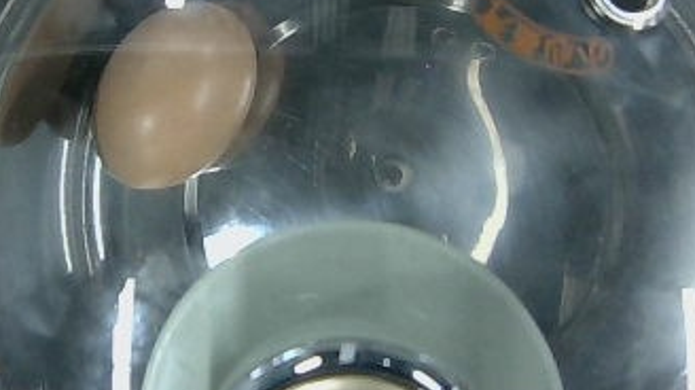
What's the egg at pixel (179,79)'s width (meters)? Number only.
0.045
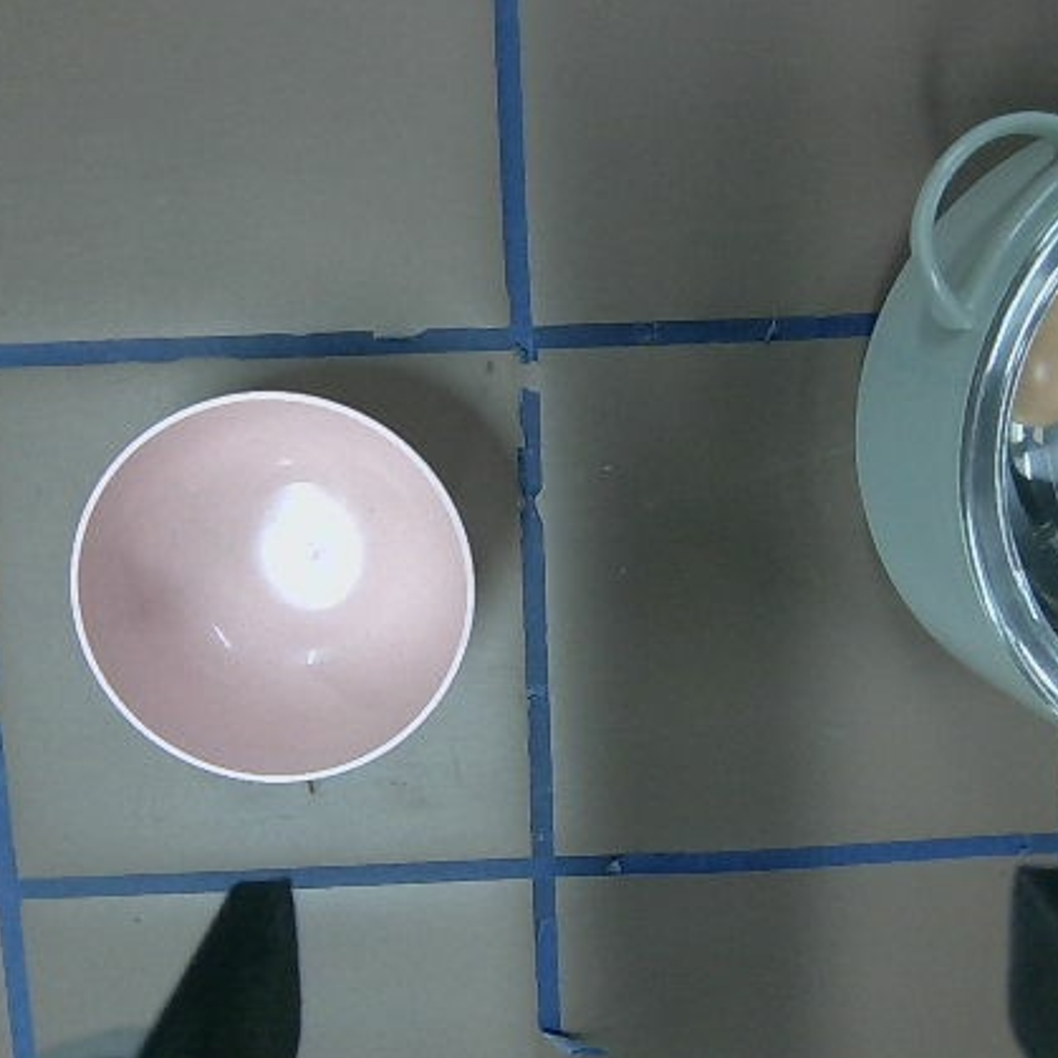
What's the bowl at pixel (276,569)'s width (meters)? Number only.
0.147
